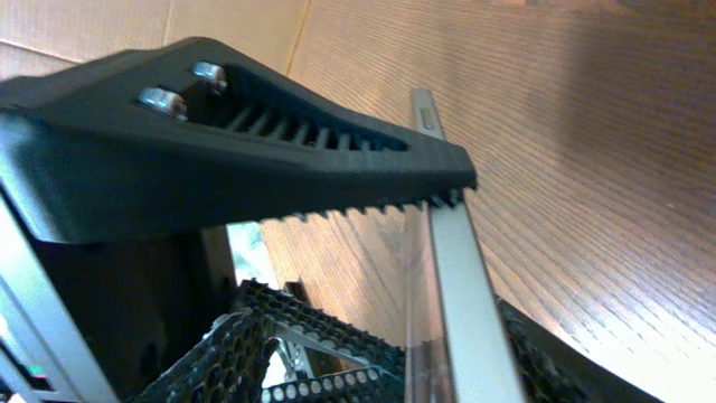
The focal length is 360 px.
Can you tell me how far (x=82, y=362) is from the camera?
71 mm

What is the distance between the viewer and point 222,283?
134mm

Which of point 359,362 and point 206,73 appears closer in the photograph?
point 206,73

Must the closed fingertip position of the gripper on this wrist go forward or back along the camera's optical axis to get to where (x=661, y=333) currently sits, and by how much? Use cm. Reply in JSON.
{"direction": "forward", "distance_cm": 6.8}

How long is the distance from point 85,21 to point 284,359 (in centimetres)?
60.1

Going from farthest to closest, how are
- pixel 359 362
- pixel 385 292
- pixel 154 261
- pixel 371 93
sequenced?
1. pixel 371 93
2. pixel 385 292
3. pixel 359 362
4. pixel 154 261

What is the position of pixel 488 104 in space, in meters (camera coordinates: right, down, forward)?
(0.099, -0.070, 0.269)

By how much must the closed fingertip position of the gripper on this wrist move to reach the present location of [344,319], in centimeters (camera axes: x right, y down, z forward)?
(-1.1, 9.7, 30.3)

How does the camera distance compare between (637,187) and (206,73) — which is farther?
(637,187)

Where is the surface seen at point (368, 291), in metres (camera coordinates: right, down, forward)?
(0.014, 0.093, 0.368)

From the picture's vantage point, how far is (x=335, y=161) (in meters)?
0.064

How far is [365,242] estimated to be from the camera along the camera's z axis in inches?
15.19

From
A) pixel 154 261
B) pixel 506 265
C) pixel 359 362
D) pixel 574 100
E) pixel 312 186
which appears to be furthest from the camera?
pixel 506 265

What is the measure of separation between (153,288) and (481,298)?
0.271 feet

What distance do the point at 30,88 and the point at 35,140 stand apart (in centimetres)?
1.3

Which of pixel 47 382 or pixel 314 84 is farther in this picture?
pixel 314 84

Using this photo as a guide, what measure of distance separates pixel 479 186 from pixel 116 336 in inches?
9.37

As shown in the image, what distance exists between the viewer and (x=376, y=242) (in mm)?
369

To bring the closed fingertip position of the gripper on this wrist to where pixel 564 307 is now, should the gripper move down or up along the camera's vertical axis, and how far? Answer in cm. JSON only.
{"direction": "down", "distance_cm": 2.5}

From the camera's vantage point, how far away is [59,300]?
6.2cm

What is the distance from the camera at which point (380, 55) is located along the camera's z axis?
1.359 ft

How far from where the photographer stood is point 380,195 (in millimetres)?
66

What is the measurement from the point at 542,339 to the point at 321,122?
6.5cm

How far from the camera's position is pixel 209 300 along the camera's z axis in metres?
0.127

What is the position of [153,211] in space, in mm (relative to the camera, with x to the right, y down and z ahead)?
(-32, 2, 57)

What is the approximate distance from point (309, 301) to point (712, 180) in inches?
16.35

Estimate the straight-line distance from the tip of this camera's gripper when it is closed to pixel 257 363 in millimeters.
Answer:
25
